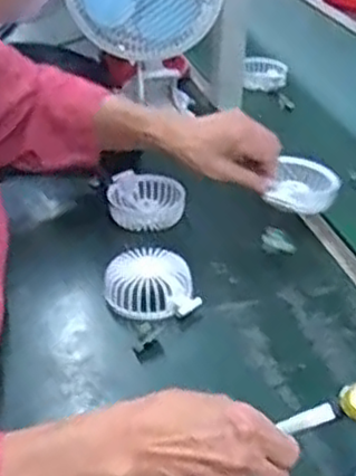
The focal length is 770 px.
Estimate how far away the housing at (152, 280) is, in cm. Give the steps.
Edge pixels: (104, 297), (200, 298)
True size: about 9.8 cm
Apparent size = sqrt((200 - 104)^2 + (298 - 297)^2) = 96 px
Distance = focal length * true size / apparent size = 770 * 9.8 / 96 = 78.6 cm
